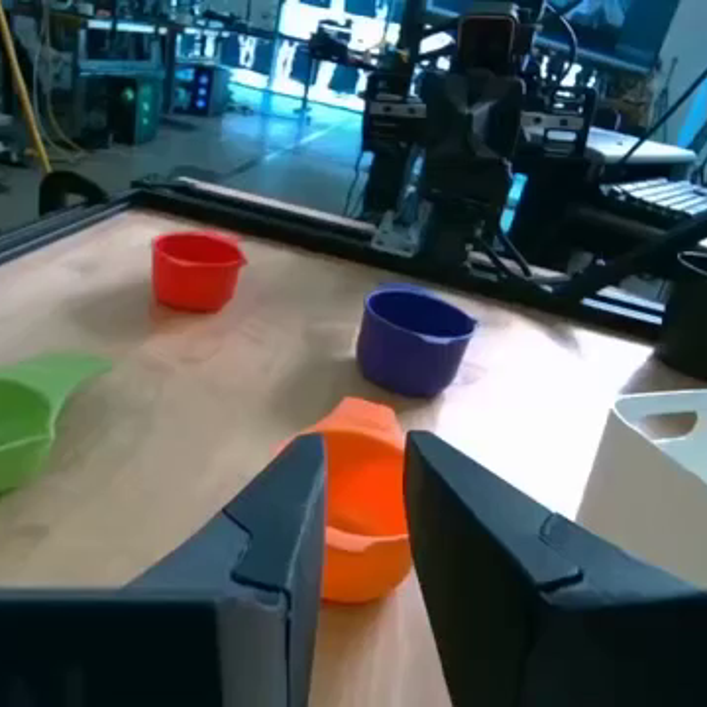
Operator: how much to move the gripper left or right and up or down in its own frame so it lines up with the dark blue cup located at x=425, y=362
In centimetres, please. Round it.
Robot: Right by 7cm, down by 10cm
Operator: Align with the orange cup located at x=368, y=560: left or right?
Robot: Right
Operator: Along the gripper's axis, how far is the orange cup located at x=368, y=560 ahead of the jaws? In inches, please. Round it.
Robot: Roughly 5in
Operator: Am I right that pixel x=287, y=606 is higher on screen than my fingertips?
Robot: No
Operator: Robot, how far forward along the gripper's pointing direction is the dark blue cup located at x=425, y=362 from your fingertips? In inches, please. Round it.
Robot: Roughly 13in
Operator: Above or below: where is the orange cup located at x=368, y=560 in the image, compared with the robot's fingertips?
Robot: Below
